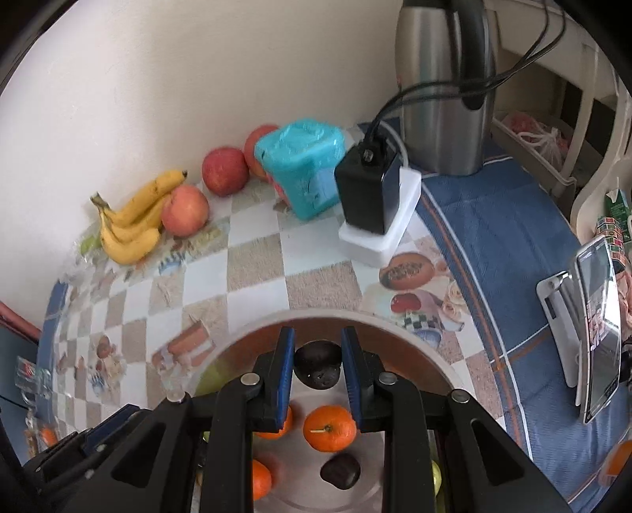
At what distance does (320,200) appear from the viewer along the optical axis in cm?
24.9

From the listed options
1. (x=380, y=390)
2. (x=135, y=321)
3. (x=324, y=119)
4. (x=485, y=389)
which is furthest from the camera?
(x=324, y=119)

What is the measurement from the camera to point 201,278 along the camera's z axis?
266 millimetres

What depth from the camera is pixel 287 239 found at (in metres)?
0.262

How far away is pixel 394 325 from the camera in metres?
0.159

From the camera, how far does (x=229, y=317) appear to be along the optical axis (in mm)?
231

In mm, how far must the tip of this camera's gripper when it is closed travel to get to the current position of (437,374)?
87

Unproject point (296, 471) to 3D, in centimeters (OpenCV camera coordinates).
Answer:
(-1.5, 16.1, 14.6)

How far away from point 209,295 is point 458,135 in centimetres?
34.5

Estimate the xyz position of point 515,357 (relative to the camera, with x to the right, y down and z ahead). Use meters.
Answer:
(0.169, 0.073, 0.143)

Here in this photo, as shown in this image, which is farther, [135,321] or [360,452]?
[135,321]

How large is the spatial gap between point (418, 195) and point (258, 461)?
30.1 cm

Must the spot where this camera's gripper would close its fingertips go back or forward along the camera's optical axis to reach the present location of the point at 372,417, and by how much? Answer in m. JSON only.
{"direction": "back", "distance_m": 0.065}

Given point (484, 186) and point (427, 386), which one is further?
point (484, 186)

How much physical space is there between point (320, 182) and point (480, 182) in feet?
0.676

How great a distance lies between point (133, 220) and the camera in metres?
0.335

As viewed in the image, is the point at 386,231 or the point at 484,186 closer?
the point at 386,231

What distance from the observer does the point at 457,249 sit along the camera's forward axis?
206 millimetres

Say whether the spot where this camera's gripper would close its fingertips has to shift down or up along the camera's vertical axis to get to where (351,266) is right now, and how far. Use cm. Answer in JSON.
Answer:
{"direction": "up", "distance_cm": 4.1}

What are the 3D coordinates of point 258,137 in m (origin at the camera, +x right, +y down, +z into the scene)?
(-0.077, -0.183, 0.288)

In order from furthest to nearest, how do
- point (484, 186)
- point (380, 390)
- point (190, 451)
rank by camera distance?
1. point (484, 186)
2. point (380, 390)
3. point (190, 451)

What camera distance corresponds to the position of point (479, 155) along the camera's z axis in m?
0.234

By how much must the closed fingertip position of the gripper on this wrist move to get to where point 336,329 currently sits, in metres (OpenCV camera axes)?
(0.015, 0.007, 0.049)

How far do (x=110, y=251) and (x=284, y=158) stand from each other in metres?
0.359

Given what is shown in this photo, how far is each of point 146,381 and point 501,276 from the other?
1.316 ft

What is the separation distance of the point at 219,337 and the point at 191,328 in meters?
0.041

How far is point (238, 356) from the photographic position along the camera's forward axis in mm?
186
